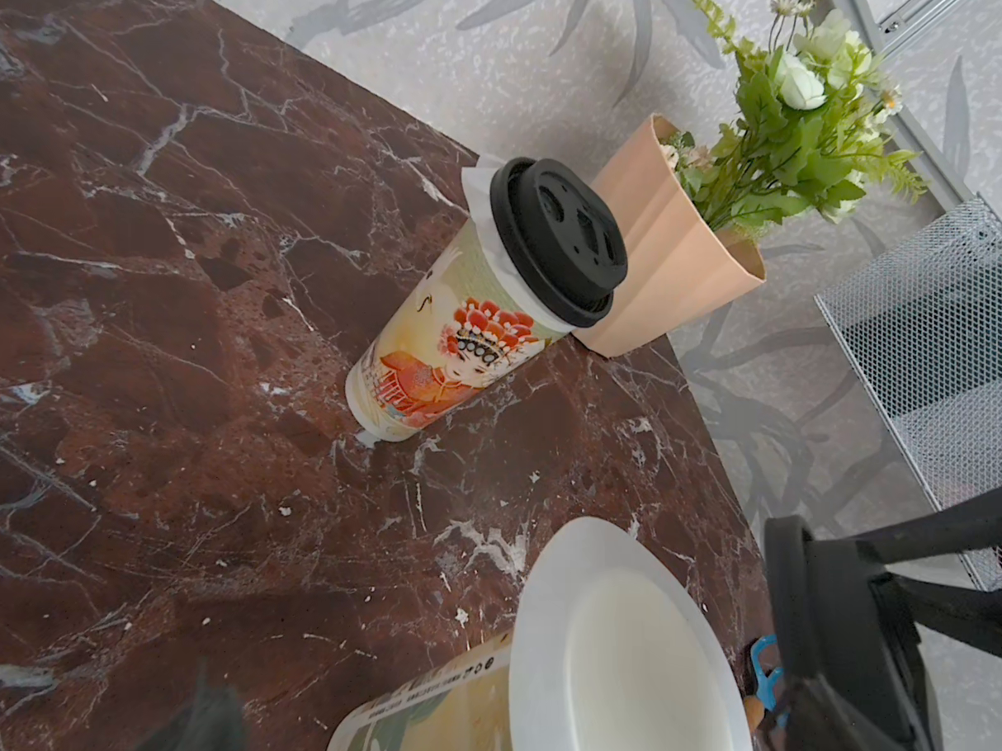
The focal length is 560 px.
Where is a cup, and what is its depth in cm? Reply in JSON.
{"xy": [531, 266], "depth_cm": 25.8}
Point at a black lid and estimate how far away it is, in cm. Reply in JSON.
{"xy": [553, 219], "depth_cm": 26.2}
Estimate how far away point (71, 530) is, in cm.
23.7
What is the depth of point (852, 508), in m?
0.723
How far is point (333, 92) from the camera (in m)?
0.522
